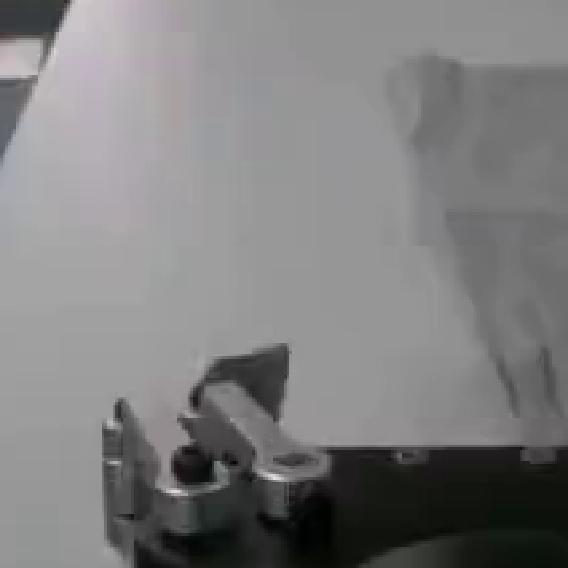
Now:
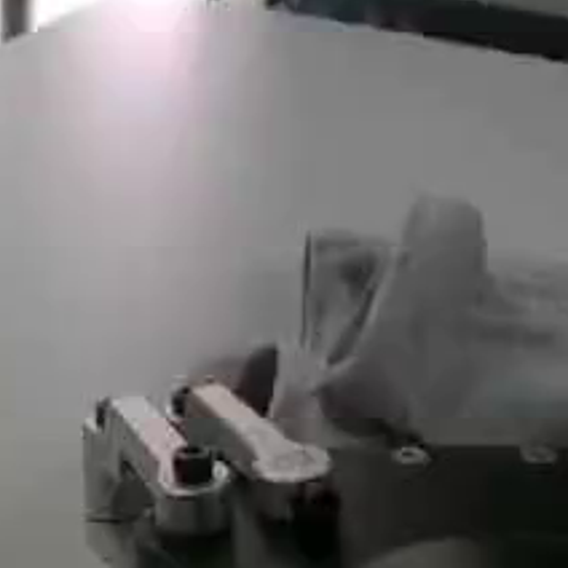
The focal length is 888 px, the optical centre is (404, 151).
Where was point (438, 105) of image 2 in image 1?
[459, 24]
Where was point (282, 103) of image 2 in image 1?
[326, 63]
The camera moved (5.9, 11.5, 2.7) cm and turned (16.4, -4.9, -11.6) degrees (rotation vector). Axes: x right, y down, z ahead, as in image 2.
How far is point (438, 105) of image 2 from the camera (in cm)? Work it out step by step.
Same point in image 1: (459, 24)
Lens distortion: small
With the camera's turn undone = (459, 24) rotated by (-16.4, 4.9, 11.6) degrees = (535, 300)
Parallax in y = 300 - 105 = 195 px
Pixels from centre = 300 - 151 = 149 px
Depth = (focal length * move down - pixels from centre * move ahead) / parallax = (888 * 11.5 - 149 * 2.7) / 195 = (10212 - 402.3) / 195 = 9809.7 / 195 = 50.3 cm
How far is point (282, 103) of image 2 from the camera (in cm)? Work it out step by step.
Same point in image 1: (326, 63)
Lens distortion: small
With the camera's turn undone = (326, 63) rotated by (-16.4, 4.9, 11.6) degrees = (395, 311)
Parallax in y = 311 - 103 = 208 px
Pixels from centre = 311 - 151 = 160 px
Depth = (focal length * move down - pixels from centre * move ahead) / parallax = (888 * 11.5 - 160 * 2.7) / 208 = (10212 - 432) / 208 = 9780 / 208 = 47.0 cm
